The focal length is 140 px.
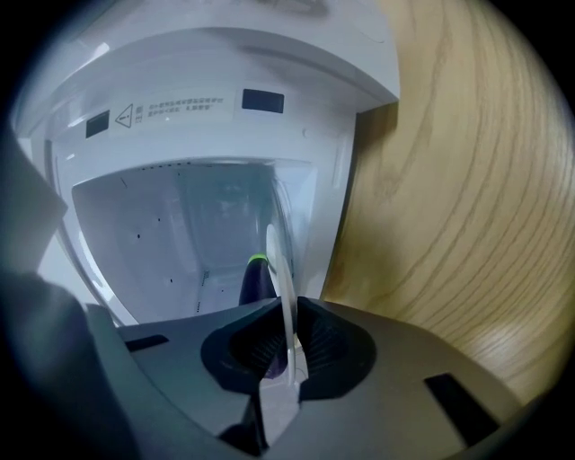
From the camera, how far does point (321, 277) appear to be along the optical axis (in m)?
0.14

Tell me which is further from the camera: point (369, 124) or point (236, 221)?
point (236, 221)

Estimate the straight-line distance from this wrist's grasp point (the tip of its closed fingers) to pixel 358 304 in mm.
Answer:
84

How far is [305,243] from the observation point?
0.12 m

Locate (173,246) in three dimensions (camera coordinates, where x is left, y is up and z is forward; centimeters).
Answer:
(23.4, -3.5, 22.6)

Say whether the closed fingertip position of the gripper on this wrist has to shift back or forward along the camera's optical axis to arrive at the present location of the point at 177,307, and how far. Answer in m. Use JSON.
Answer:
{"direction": "forward", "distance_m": 0.079}

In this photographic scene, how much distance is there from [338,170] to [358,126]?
0.186ft

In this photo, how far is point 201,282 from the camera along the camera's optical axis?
29.5 cm

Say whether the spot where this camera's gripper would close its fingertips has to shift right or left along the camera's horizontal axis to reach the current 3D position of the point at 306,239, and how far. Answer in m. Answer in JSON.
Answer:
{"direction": "right", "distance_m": 0.022}

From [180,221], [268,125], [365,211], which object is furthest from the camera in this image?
[180,221]

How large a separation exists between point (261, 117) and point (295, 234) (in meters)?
0.10

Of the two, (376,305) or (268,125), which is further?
(376,305)

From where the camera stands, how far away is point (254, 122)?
6.2cm

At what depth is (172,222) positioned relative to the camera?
22.4cm

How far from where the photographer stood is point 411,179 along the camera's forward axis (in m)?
0.07

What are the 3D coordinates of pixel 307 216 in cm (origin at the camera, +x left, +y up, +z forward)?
(-1.5, 1.1, 10.9)

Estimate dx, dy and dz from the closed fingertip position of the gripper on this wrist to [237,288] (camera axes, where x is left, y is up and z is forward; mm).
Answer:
(126, -100, 213)

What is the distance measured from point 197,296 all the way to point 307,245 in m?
0.30

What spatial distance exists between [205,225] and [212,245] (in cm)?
5.9

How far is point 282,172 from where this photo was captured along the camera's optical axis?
0.15m

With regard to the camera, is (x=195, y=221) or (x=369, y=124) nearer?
(x=369, y=124)

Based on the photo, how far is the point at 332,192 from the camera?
0.10m

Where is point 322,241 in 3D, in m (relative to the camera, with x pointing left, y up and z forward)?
(-0.028, -0.011, 0.116)

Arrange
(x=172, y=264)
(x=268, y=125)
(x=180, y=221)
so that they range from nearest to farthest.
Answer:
(x=268, y=125)
(x=172, y=264)
(x=180, y=221)

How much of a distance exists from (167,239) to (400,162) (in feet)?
1.12

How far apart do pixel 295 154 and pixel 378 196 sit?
0.07 m

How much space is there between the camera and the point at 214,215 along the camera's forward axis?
0.974 feet
